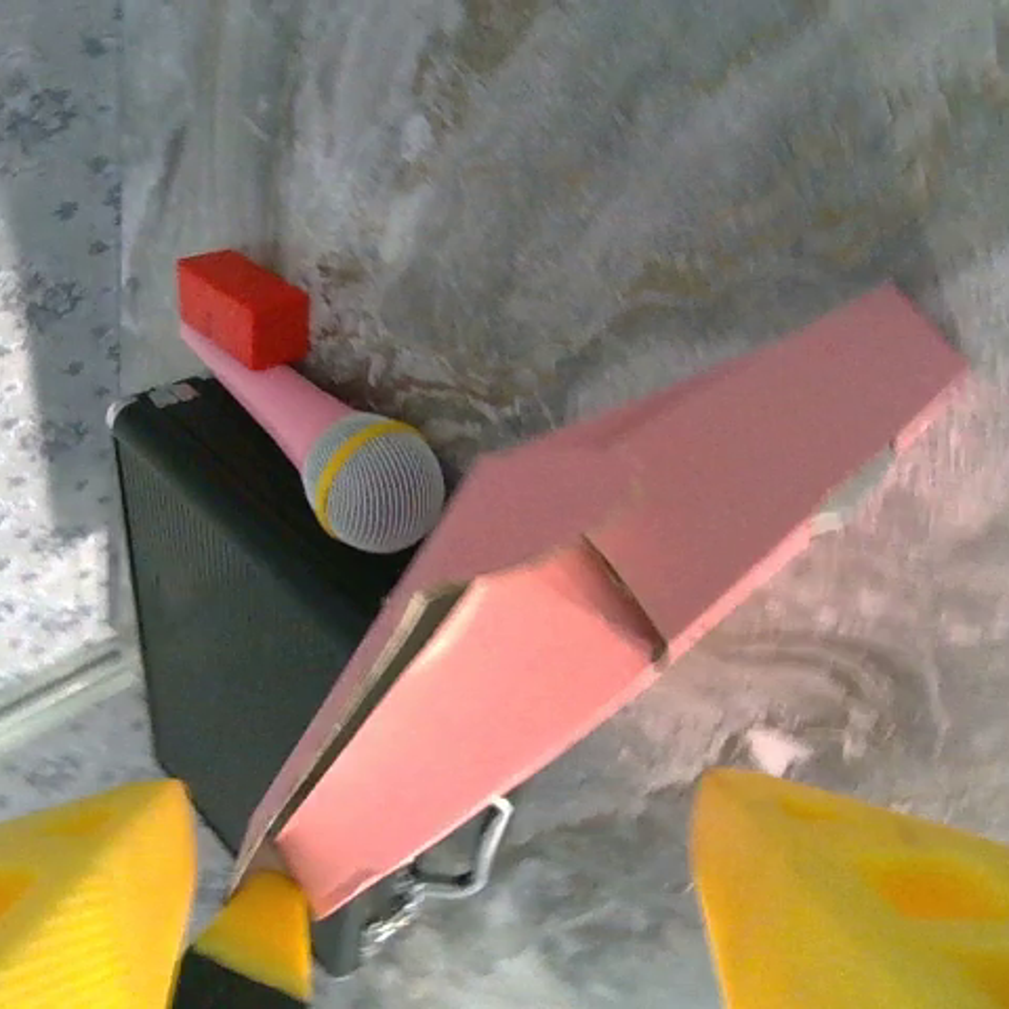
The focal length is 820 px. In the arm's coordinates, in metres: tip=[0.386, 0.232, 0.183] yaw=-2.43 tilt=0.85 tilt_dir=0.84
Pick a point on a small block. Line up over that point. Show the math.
Small block: pixel (240, 310)
Spot straight below the gripper: (622, 679)
Gap right in the picture ≈ -0.258 m
Gap up in the picture ≈ -0.025 m (measured in the arm's xy plane; from this camera angle, the point appears above the landing spot)
Picture right, in the arm's axes = (cos(yaw), sin(yaw)) = (cos(-2.43), sin(-2.43)) = (-0.757, -0.653)
Picture up, in the arm's axes = (-sin(yaw), cos(yaw)) = (0.653, -0.757)
Move = gap right × picture right + gap up × picture up = -0.258 × (-0.757, -0.653) + (-0.025) × (0.653, -0.757) = (0.179, 0.187) m
Target = tip + move = (0.386, 0.232) + (0.179, 0.187) = (0.565, 0.419) m
Distance to move = √(0.179² + 0.187²) = 0.259 m
Lined up to begin with (within 0.02 m)? 0.259 ≥ 0.02, so no
